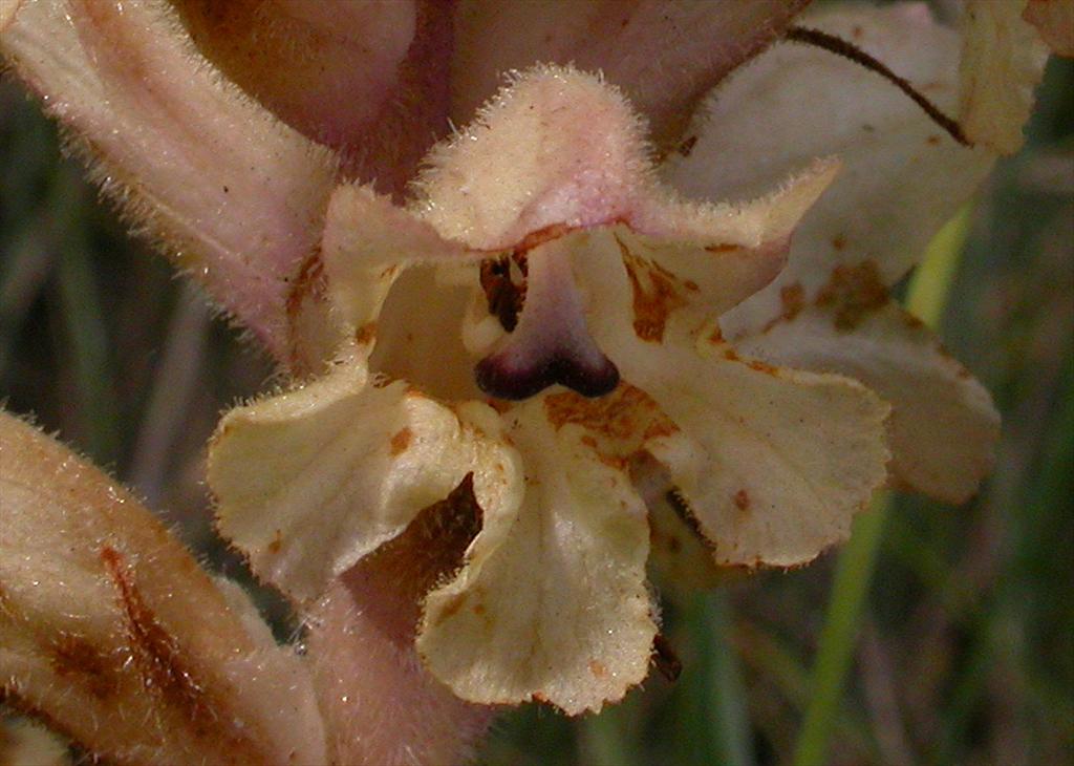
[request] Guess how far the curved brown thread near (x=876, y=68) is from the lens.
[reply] Approximately 82 mm
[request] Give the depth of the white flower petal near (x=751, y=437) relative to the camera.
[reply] Approximately 73 mm
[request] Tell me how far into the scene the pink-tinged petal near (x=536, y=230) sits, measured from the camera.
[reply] Approximately 68 mm
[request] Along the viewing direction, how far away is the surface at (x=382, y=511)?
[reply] Approximately 69 mm
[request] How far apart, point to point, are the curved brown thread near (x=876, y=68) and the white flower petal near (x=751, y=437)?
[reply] Approximately 15 mm
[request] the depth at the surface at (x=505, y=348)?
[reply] Approximately 72 mm
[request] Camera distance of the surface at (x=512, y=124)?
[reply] Approximately 71 mm
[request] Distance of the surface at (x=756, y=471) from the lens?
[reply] Approximately 73 mm
